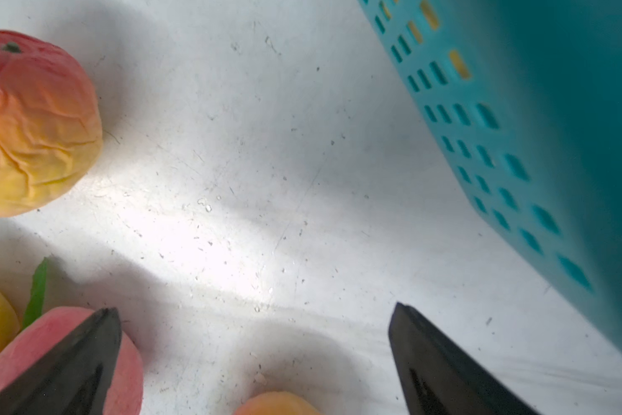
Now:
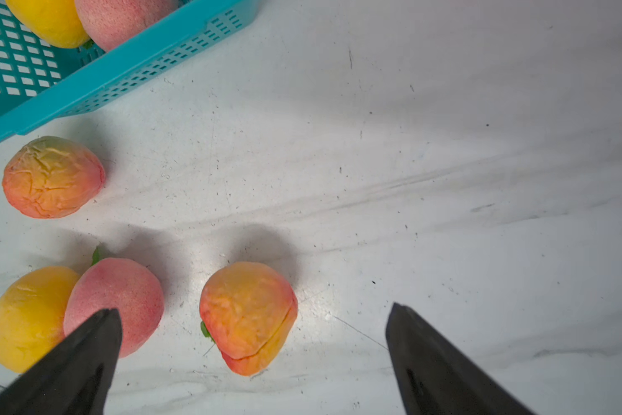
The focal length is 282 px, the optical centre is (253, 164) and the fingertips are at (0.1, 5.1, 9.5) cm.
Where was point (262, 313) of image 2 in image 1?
out of view
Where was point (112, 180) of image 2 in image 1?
[105, 169]
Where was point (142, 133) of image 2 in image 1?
[189, 116]
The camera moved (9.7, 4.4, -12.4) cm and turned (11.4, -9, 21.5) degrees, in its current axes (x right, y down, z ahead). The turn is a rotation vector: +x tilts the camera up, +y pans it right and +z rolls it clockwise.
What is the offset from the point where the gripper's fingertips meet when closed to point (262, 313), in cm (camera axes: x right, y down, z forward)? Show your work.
Match in image 1: out of view, so can't triangulate
Depth by eye ~ 19.7 cm
Right of the camera ~ 0.6 cm
Down from the camera ~ 9.7 cm
From the fingertips = (right, down, depth) - fingertips = (0.6, 9.7, 19.7) - (0.1, 5.1, 9.5) = (0.5, 4.6, 10.2) cm
Between the fingers? no
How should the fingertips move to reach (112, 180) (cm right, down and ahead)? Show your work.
Match in image 1: (105, 169)
Lens distortion: small
Without the rotation = (105, 169) rotated by (-11.4, 9, -21.5) degrees = (174, 268)
Parallax in y = 268 - 180 = 88 px
Pixels from centre = 268 - 164 = 104 px
Depth = (focal length * move down - pixels from centre * move ahead) / parallax = (282 * 4.4 - 104 * (-12.4)) / 88 = (1240.8 - (-1289.6)) / 88 = 2530.4 / 88 = 28.8 cm
Right of the camera = (x - centre x) * depth / focal length = (112 - 253) * 28.8 / 282 = -14.4 cm
Down from the camera = (y - centre y) * depth / focal length = (180 - 164) * 28.8 / 282 = 1.6 cm
From the fingertips = (right, down, depth) - fingertips = (-14.4, 1.6, 28.8) - (0.1, 5.1, 9.5) = (-14.5, -3.5, 19.3) cm
Between the fingers? no
